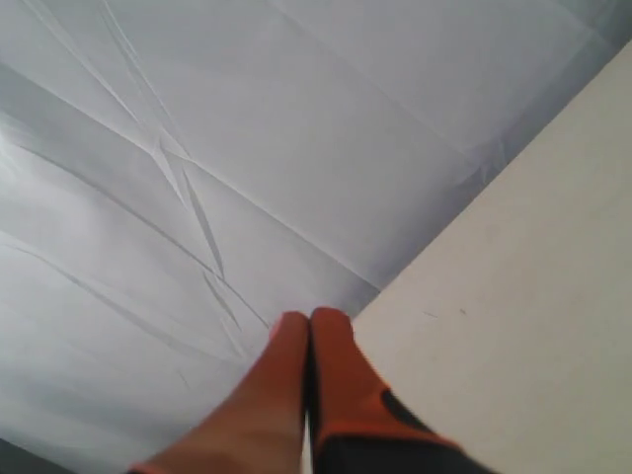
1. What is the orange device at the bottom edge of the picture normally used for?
It is normally used for gripping and picking up objects.
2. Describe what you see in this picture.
Orange and black gripper fingers point toward a plain pale beige surface, with a creased grey-white sheet behind it, all seen at a tilt.
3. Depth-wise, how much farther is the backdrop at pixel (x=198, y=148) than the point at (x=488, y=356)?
Roughly 20.4cm farther from the camera.
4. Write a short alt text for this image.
Tilted view of an orange gripper over a bare beige surface beside a wrinkled pale grey sheet.
